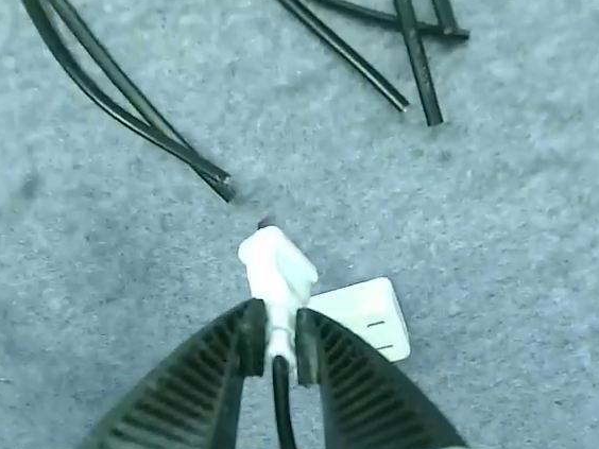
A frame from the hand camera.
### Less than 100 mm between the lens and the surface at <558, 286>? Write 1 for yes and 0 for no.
0

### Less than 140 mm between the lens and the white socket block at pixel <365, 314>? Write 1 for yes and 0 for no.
0

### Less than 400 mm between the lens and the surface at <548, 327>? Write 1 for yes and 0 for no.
1

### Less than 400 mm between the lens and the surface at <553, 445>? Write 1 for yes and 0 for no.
1

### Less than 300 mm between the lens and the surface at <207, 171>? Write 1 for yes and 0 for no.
1

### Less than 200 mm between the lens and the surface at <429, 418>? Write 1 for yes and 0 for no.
1

